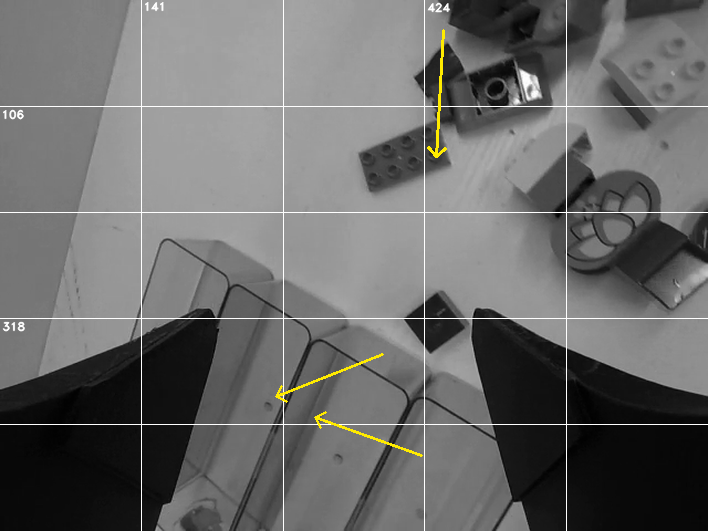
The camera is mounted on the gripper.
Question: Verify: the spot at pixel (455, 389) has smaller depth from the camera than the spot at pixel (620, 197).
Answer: No

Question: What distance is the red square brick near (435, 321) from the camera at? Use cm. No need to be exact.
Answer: I'd estimate 30 centimetres.

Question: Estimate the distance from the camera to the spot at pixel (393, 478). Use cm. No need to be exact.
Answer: 34 centimetres from the camera.

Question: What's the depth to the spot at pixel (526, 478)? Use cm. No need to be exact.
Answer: Around 10 centimetres.

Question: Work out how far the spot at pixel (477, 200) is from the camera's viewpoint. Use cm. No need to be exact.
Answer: The spot at pixel (477, 200) sits about 31 centimetres away.

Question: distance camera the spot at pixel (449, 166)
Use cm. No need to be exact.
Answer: It's roughly 31 centimetres from the lens.

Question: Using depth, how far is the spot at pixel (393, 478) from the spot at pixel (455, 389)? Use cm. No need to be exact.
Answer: Around 10 centimetres.

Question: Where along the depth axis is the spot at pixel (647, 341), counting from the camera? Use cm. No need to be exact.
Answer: It's roughly 27 centimetres from the lens.

